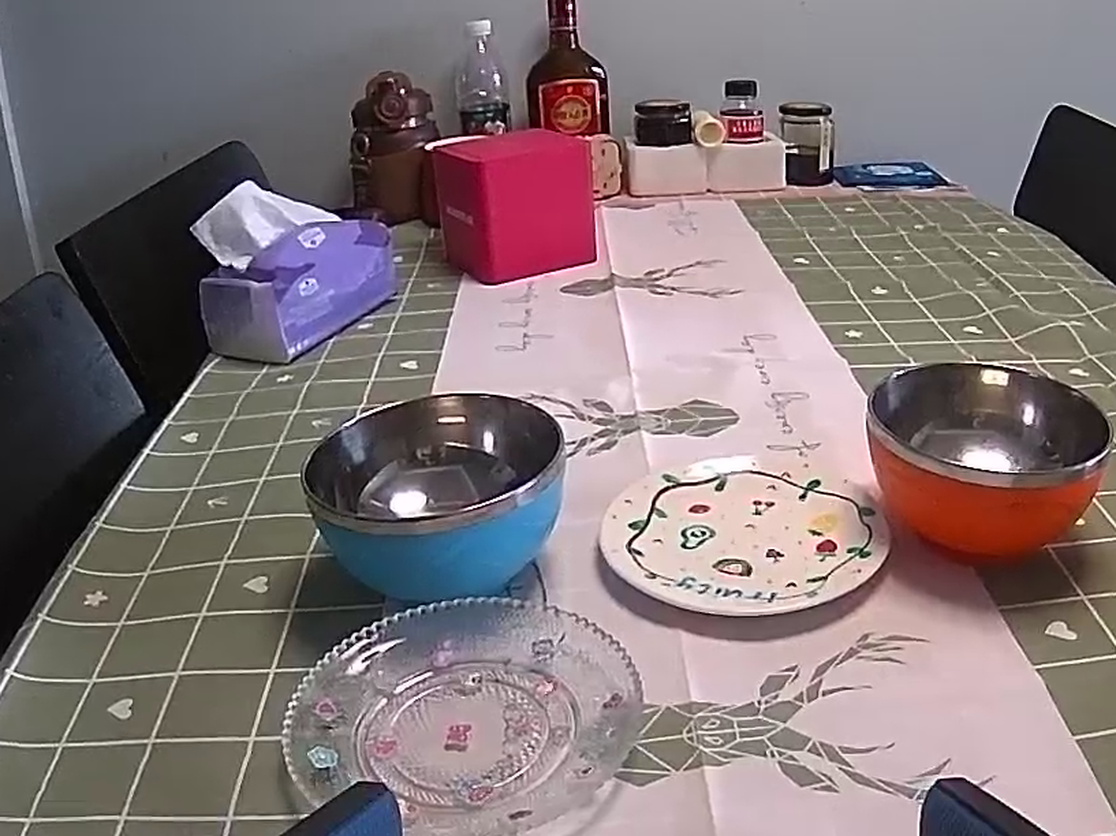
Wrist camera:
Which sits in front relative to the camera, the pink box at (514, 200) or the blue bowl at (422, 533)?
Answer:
Between the pink box at (514, 200) and the blue bowl at (422, 533), the one closer to the camera is the blue bowl.
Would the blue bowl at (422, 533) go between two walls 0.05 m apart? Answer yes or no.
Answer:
No.
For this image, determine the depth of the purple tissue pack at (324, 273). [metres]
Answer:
The purple tissue pack at (324, 273) is at a depth of 0.792 m.
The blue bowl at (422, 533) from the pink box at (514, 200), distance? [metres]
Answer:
Taking depth into account, the blue bowl at (422, 533) and the pink box at (514, 200) are 0.542 m apart.
